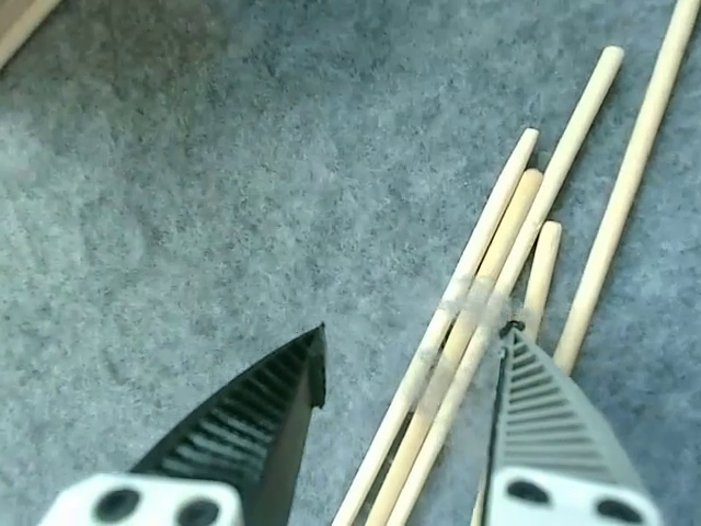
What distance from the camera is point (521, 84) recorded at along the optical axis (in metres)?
0.145

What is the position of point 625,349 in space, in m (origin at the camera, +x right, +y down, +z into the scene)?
(0.081, 0.025, 0.147)

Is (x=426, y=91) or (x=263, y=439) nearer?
(x=263, y=439)

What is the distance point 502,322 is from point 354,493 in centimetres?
7.4

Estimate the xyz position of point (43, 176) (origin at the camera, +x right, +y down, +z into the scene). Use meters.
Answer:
(-0.106, -0.030, 0.171)

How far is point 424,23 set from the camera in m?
0.148

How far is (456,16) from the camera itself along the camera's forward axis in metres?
0.146

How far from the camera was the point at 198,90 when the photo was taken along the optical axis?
16.0cm

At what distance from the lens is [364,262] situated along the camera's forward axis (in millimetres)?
156

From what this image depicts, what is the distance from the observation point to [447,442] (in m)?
0.157

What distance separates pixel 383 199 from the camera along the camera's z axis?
153 mm

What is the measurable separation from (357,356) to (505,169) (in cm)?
7.4

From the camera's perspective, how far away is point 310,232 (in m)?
0.158

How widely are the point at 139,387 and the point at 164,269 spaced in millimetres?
43

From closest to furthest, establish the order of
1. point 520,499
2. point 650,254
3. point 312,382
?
point 520,499 < point 312,382 < point 650,254

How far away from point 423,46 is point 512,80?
2.8 centimetres

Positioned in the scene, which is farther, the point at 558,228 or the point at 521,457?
the point at 558,228

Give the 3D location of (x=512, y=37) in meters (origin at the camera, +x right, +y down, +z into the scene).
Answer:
(0.047, -0.065, 0.144)

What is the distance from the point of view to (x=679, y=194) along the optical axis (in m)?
0.141

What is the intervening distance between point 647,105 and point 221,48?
0.128m

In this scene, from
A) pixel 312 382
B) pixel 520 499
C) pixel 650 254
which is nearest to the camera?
pixel 520 499

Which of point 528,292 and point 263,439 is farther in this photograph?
point 528,292

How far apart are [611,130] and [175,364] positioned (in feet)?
0.508
